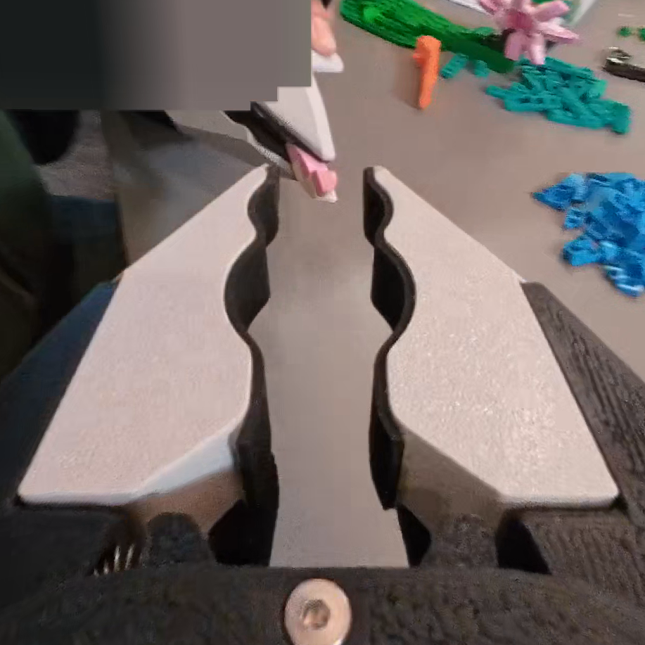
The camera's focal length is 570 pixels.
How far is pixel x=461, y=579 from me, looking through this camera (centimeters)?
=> 5.8
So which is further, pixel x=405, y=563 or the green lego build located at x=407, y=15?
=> green lego build located at x=407, y=15
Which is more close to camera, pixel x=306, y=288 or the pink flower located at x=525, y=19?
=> pixel x=306, y=288
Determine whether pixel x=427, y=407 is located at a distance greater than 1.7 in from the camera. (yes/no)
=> Yes.
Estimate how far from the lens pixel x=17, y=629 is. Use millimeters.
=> 55
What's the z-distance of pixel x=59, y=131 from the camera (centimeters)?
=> 33.0
